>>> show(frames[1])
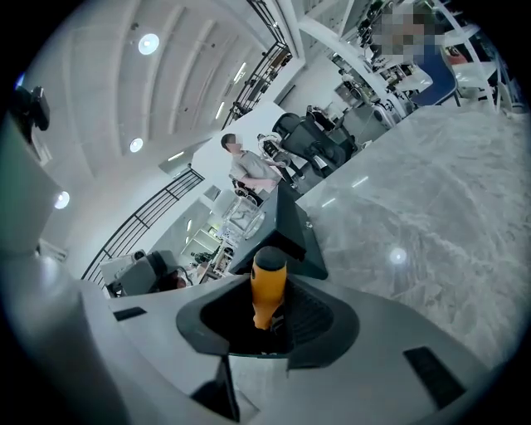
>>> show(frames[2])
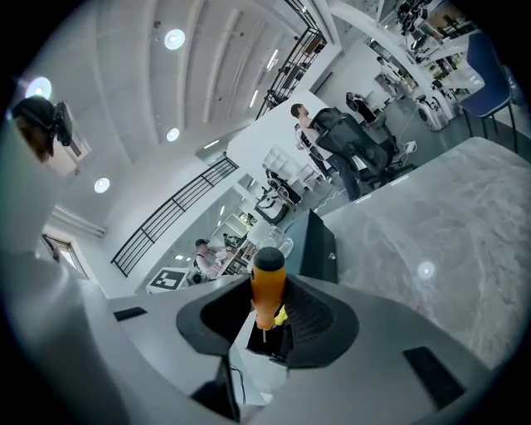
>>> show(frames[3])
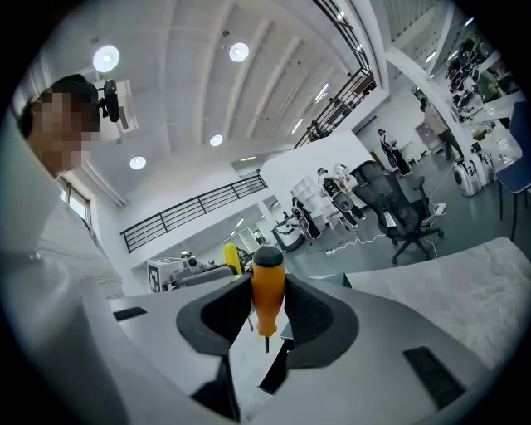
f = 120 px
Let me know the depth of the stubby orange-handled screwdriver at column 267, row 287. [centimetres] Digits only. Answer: 8.6
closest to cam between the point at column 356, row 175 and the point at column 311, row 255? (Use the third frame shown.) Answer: point at column 356, row 175
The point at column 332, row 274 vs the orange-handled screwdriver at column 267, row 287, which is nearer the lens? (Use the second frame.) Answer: orange-handled screwdriver at column 267, row 287
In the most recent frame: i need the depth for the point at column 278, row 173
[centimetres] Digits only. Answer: 493.0
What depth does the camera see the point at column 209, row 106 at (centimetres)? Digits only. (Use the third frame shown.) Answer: 381.8
